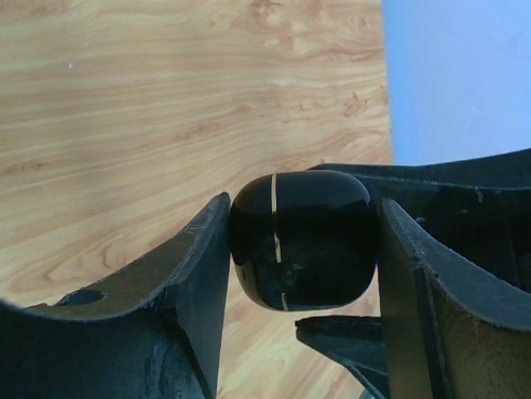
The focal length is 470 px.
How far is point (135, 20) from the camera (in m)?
0.343
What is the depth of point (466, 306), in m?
0.072
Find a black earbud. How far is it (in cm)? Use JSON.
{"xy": [303, 221], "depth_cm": 12.7}
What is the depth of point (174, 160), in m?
0.377
